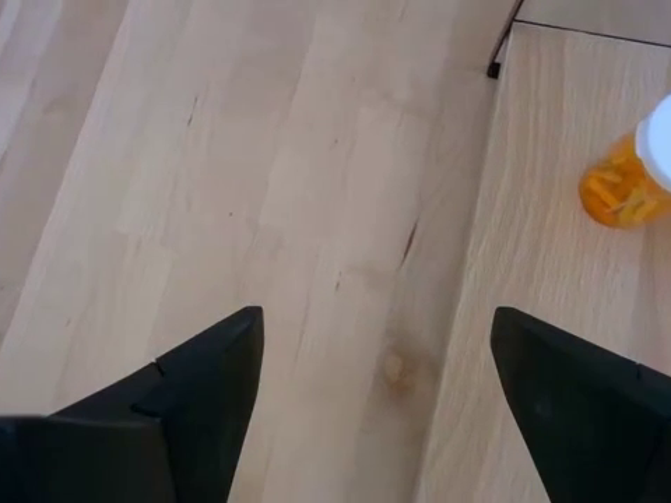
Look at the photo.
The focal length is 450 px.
Prompt: Report the depth value at point [341, 424]. In centimeters, please.
Response: Estimated at 26.8 cm.

Prompt: Point [248, 257] is how far from the camera, in centimeters?
Response: Depth: 29.1 cm.

Prompt: Judging from the image, how far is point [383, 91] from point [144, 46], in centimeters?
Response: I get 17.6 cm.

